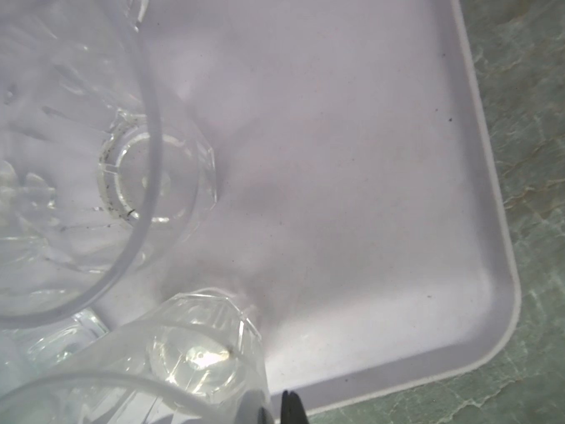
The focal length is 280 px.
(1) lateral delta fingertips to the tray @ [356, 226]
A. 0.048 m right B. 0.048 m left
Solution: A
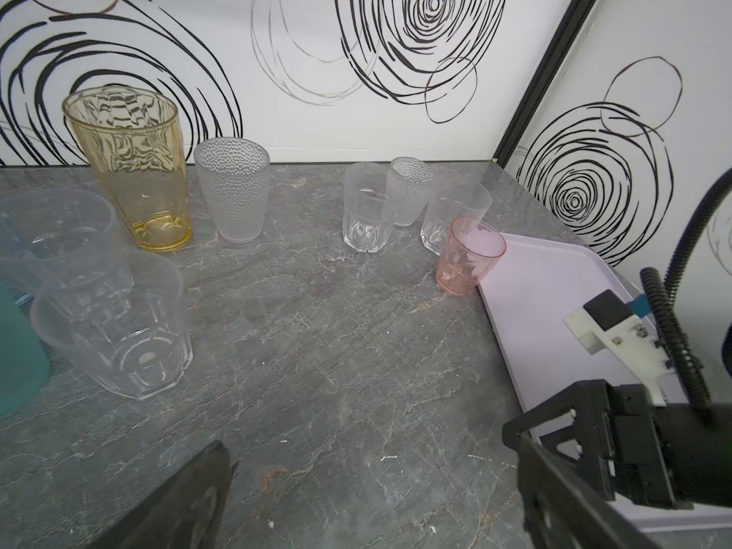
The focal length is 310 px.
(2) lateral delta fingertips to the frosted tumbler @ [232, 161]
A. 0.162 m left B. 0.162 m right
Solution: A
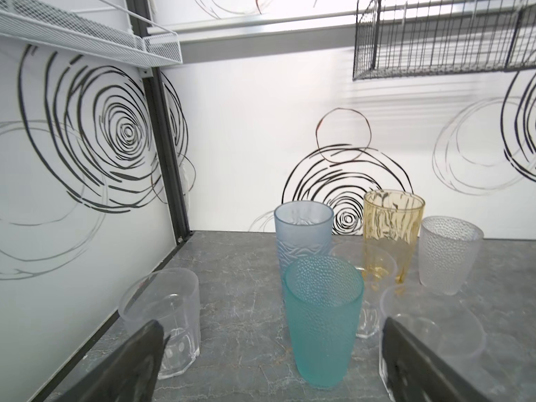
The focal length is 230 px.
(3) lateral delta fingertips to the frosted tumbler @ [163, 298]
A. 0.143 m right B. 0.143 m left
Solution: B
